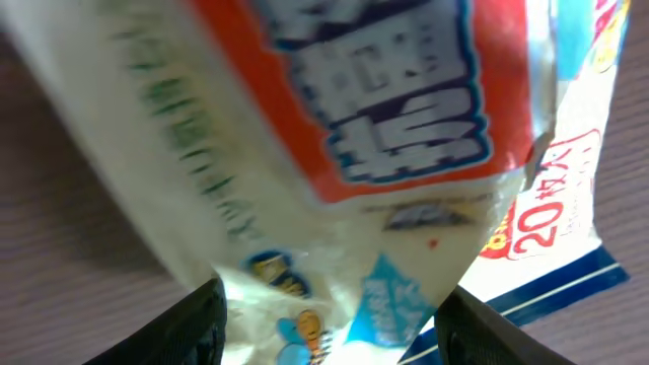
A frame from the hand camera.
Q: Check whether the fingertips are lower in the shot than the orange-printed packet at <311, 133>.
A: Yes.
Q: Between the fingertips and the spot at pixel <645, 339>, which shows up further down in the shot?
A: The spot at pixel <645, 339> is further down in the shot.
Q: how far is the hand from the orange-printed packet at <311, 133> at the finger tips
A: My estimate: 0.058 m.
